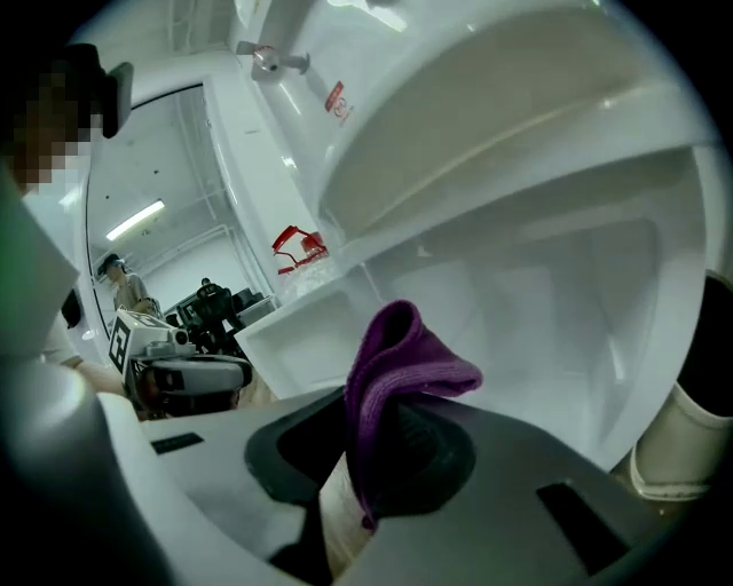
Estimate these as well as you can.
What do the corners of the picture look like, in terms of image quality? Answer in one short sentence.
The corners are dark, as if seen through a round fisheye lens.
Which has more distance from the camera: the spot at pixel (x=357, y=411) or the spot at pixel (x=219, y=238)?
spot at pixel (x=219, y=238)
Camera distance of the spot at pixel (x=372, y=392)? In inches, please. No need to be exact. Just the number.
3
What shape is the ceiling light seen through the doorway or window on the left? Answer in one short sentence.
It is a long, thin, straight strip.
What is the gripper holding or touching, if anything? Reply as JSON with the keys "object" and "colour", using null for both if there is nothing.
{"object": "cloth", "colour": "purple"}
